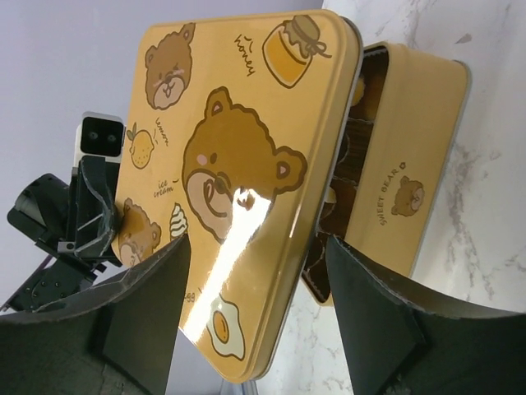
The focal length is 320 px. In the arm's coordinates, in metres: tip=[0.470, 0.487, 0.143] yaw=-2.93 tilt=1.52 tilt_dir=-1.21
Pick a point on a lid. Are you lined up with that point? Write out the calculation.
Lid: pixel (283, 214)
Where the gripper would land, going straight down: (257, 243)
Offset right in the picture ≈ 0.023 m
Offset up in the picture ≈ 0.003 m
Picture right, in the arm's axes = (cos(yaw), sin(yaw)) = (cos(-2.93), sin(-2.93)) = (-0.978, -0.210)
Picture up, in the arm's axes = (-sin(yaw), cos(yaw)) = (0.210, -0.978)
Move = offset right × picture right + offset up × picture up = 0.023 × (-0.978, -0.210) + 0.003 × (0.210, -0.978) = (-0.022, -0.008) m
New position = tip + move = (0.470, 0.487) + (-0.022, -0.008) = (0.448, 0.479) m
Distance to move = √((-0.022)² + (-0.008)²) = 0.023 m
Lined up (within 0.02 m)? 0.023 ≥ 0.02, so no
